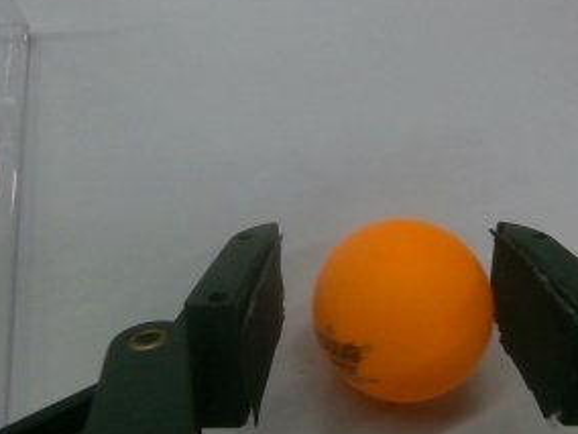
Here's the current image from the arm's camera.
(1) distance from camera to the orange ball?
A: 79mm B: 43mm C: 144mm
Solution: A
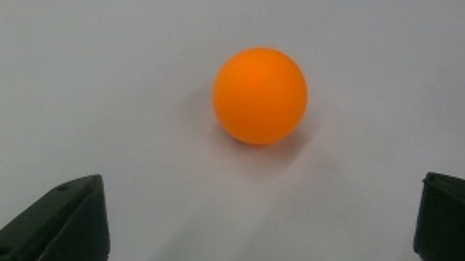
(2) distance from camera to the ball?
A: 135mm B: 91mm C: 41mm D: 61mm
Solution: A
